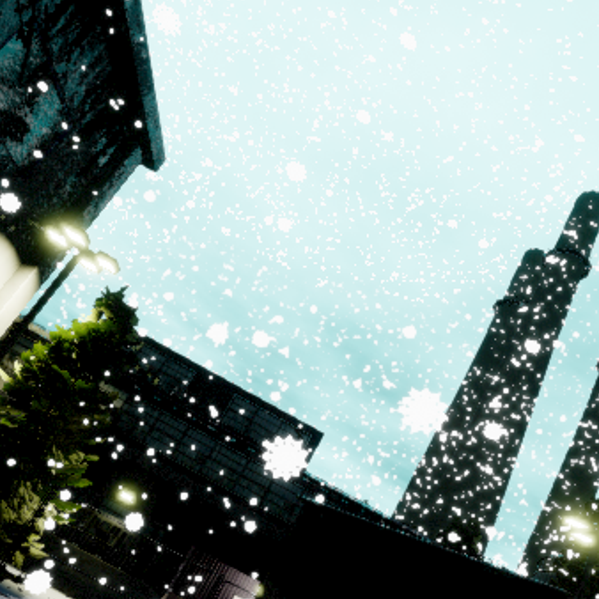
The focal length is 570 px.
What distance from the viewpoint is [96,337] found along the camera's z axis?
1866 centimetres

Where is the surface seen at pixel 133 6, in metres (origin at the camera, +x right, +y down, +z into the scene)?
(-4.63, -7.98, 18.22)

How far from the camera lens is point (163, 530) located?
2013 cm

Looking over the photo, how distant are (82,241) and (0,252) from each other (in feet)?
8.59

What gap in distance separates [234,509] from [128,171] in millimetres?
13446

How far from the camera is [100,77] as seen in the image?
20.0 metres

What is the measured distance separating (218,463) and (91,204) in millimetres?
10499

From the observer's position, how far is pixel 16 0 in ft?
51.3

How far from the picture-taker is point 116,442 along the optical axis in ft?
69.8

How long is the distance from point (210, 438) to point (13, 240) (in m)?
9.49

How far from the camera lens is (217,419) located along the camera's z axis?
25.1 metres

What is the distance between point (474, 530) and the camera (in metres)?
36.3

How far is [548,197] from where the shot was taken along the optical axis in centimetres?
596

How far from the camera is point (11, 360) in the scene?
22.4m

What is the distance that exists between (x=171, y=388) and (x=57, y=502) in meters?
8.98

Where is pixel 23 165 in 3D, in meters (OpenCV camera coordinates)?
(-8.19, -3.70, 18.52)

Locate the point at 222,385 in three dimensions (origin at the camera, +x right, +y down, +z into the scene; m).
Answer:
(-3.50, 4.17, 25.82)
